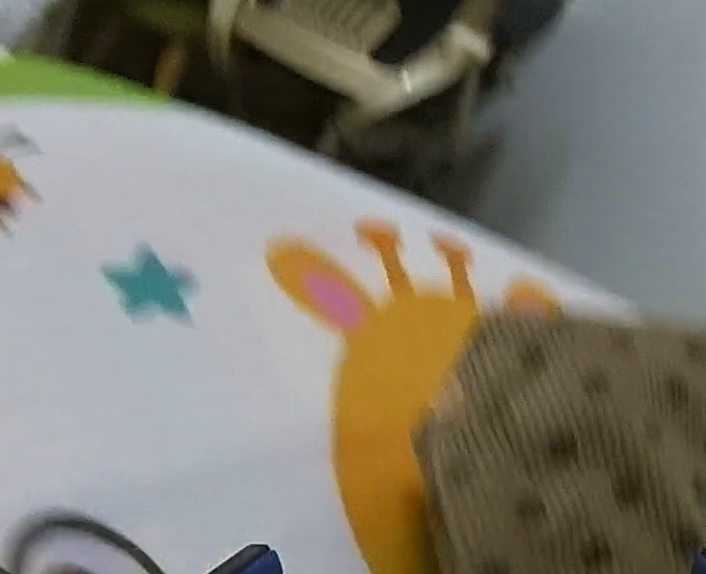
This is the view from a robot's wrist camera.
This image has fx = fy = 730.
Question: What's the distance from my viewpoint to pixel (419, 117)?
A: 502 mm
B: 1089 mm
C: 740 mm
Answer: B: 1089 mm

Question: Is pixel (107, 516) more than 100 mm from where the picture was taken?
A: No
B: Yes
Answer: B: Yes

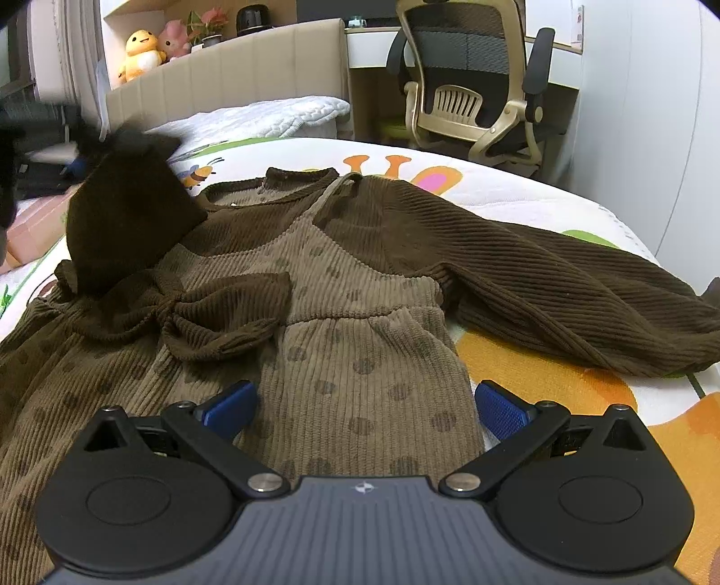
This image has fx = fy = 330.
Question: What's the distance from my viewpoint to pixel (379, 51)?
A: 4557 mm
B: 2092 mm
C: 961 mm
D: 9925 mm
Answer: C: 961 mm

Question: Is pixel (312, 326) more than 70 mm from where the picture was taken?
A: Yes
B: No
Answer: A: Yes

